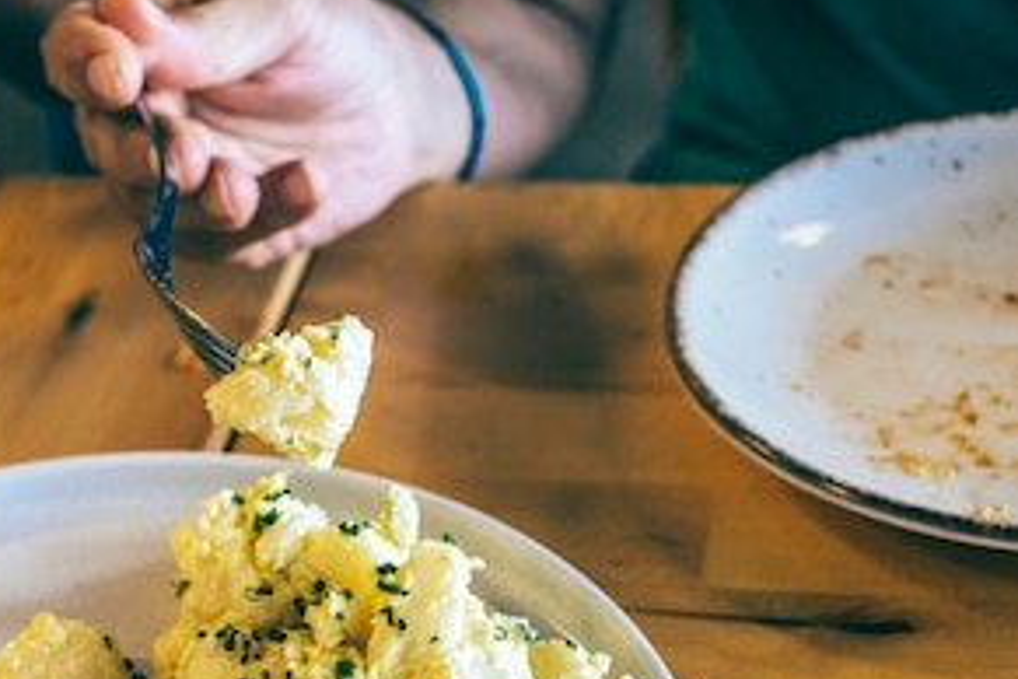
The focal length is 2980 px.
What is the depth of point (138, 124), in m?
0.88
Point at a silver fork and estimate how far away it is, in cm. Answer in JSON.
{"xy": [162, 264], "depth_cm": 83.0}
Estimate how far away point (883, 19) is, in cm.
99.7
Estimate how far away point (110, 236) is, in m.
0.93
